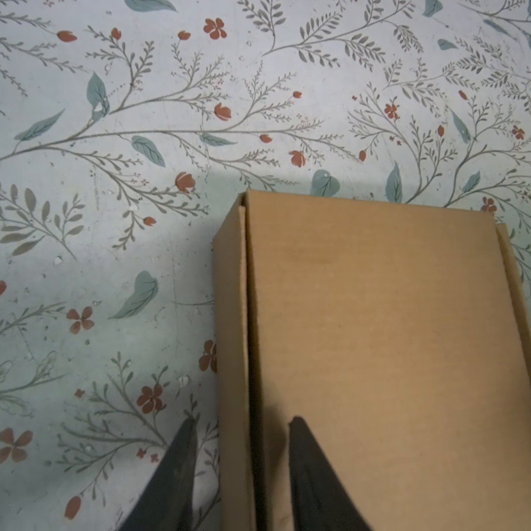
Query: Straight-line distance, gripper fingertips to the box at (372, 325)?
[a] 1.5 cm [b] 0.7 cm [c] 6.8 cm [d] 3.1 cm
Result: c
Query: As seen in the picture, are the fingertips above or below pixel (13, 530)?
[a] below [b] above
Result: b
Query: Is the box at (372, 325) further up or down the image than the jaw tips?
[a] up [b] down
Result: a
